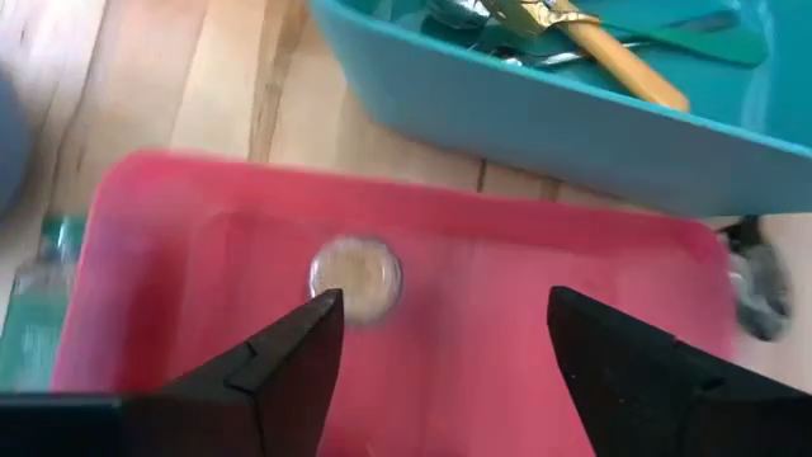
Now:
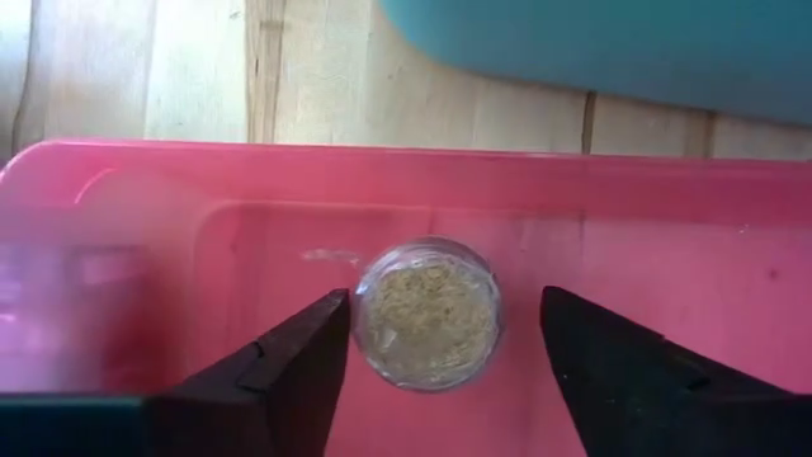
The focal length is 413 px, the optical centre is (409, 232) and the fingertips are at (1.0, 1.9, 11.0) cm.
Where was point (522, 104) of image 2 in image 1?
[439, 161]
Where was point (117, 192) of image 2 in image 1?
[161, 190]
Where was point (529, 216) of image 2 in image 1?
[440, 234]
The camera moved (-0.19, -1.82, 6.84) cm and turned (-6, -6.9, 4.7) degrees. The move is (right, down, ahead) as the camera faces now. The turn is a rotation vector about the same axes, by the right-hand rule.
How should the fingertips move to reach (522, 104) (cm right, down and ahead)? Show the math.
Same point in image 1: (439, 161)
Lens distortion: small
Corrected for the turn = (439, 161) rotated by (6, 6.9, -4.7) degrees = (483, 110)
Disparity in x = 483 - 522 = -39 px
Pixels from centre = 483 - 409 = 74 px
Depth = (focal length * move right - pixels from centre * move ahead) / disparity = (413 * (-0.19) - 74 * 6.84) / (-39) = (-78.47 - 506.16) / (-39) = -584.63 / (-39) = 15.0 cm
Right of the camera = (x - centre x) * depth / focal length = (522 - 409) * 15.0 / 413 = 4.1 cm
Down from the camera = (y - centre y) * depth / focal length = (104 - 232) * 15.0 / 413 = -4.6 cm
Offset = (right, down, depth) - fingertips = (4.1, -4.6, 15.0) - (1.0, 1.9, 11.0) = (3.1, -6.5, 4.0) cm
Between the fingers? no
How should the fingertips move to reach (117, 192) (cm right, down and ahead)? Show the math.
Same point in image 1: (161, 190)
Lens distortion: small
Corrected for the turn = (161, 190) rotated by (6, 6.9, -4.7) degrees = (218, 167)
Disparity in x = 218 - 117 = 101 px
Pixels from centre = 218 - 409 = -191 px
Depth = (focal length * move right - pixels from centre * move ahead) / disparity = (413 * (-0.19) - (-191) * 6.84) / 101 = (-78.47 - (-1306.44)) / 101 = 1227.97 / 101 = 12.2 cm
Right of the camera: about -8.8 cm
Down from the camera: about -1.2 cm
Offset = (right, down, depth) - fingertips = (-8.8, -1.2, 12.2) - (1.0, 1.9, 11.0) = (-9.8, -3.1, 1.2) cm
Between the fingers? no
